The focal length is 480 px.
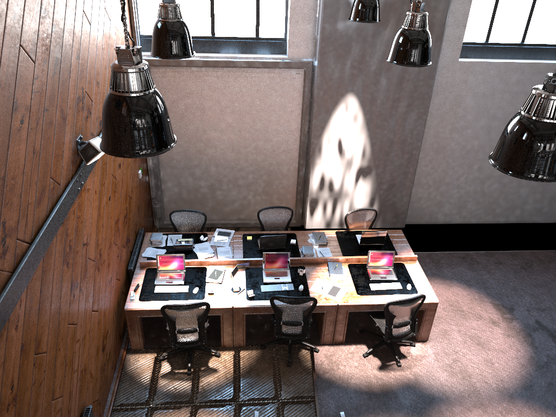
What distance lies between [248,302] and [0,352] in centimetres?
344

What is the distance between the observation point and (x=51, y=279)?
4.01 meters

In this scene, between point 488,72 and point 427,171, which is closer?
point 488,72

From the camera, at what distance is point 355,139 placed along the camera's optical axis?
8.07m

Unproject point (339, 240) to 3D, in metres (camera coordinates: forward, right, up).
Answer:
(7.54, 0.96, -0.51)

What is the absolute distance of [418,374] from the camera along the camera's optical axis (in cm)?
628

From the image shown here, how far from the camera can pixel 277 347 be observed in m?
6.59

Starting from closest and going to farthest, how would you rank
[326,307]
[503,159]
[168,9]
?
[503,159], [168,9], [326,307]

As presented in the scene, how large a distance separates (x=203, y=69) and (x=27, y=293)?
16.3 ft

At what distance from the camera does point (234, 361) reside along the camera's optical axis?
6.36 m

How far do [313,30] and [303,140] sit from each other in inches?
70.7

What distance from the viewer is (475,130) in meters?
8.50

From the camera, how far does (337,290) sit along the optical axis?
6.51m

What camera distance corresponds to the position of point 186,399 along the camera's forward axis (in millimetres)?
5830

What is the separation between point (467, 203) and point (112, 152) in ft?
26.3

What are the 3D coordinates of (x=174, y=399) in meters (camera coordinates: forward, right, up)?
(5.83, -1.26, -2.31)

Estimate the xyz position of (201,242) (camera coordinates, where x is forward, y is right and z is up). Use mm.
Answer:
(7349, -1173, -526)

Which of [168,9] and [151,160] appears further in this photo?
[151,160]

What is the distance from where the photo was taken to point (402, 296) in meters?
6.48

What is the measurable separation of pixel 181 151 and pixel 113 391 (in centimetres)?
406

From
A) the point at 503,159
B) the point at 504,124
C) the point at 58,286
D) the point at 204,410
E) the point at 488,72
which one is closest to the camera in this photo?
the point at 503,159

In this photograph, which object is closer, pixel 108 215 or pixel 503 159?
pixel 503 159

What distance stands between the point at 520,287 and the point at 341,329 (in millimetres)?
3399
